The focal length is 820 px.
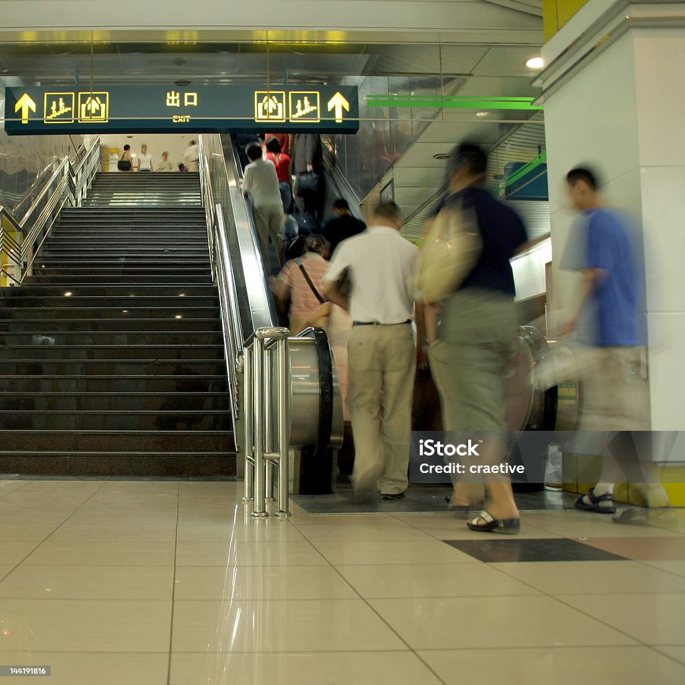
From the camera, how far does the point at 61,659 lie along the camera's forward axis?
1.74 metres

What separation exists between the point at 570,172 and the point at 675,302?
0.93 m

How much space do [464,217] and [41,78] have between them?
6.10 m

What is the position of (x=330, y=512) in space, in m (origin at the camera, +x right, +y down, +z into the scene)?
(-0.06, 0.88, 4.28)

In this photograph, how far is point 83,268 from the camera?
34.1ft

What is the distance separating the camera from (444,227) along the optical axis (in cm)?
380

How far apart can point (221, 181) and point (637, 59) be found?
7.25m

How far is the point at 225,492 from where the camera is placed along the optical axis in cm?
538

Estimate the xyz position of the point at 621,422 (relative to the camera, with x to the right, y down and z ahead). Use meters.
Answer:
(1.29, 0.37, 3.81)

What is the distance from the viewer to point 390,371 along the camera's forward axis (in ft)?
14.6

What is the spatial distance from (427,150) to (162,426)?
633cm

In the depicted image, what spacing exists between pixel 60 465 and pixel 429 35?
16.2 ft

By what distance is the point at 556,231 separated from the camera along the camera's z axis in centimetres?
529

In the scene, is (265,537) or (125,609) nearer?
(125,609)

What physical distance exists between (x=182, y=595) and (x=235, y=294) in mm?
5626

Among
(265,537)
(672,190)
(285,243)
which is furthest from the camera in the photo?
(285,243)

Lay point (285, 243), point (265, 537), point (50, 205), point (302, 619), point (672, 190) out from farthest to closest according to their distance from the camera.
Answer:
point (50, 205) > point (285, 243) > point (672, 190) > point (265, 537) > point (302, 619)

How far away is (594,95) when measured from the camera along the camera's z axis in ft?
16.0

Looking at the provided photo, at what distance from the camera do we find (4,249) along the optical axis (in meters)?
10.5

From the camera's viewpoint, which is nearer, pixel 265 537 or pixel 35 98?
pixel 265 537

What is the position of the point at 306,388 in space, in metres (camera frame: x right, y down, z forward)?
(-0.22, 0.27, 4.88)

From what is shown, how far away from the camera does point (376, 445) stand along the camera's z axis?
440 centimetres

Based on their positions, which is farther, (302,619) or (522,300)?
(522,300)
